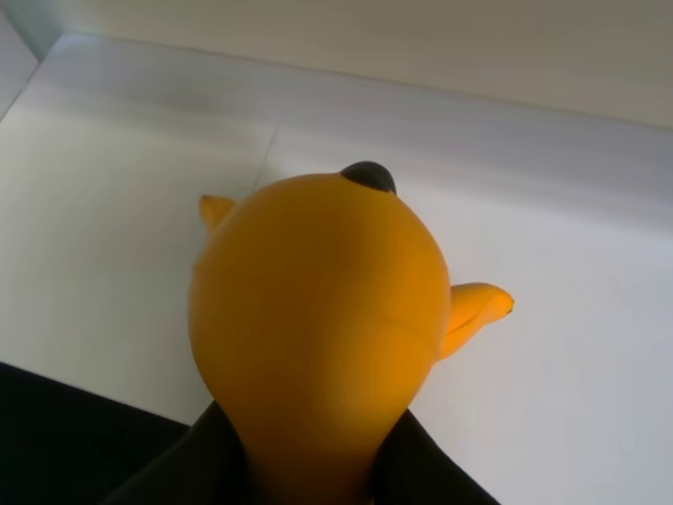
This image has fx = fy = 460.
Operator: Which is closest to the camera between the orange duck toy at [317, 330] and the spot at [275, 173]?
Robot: the orange duck toy at [317, 330]
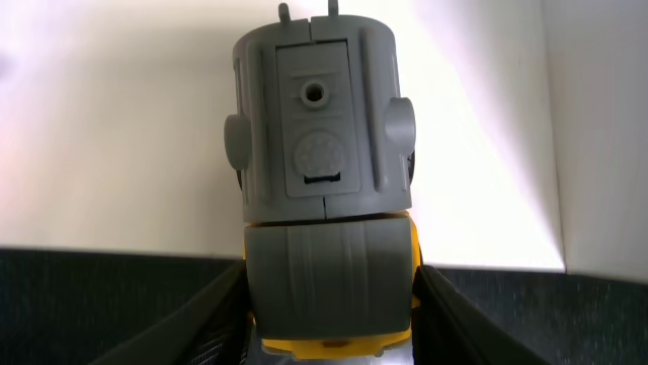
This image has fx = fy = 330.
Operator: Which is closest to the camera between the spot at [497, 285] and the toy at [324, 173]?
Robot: the toy at [324, 173]
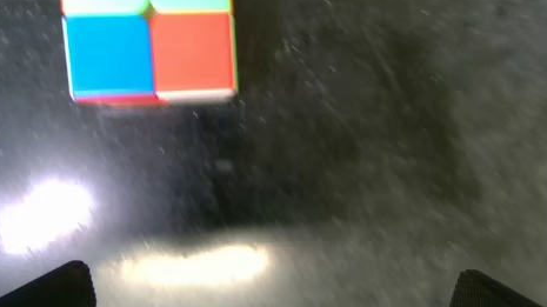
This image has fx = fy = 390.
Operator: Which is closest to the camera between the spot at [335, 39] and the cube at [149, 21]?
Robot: the cube at [149, 21]
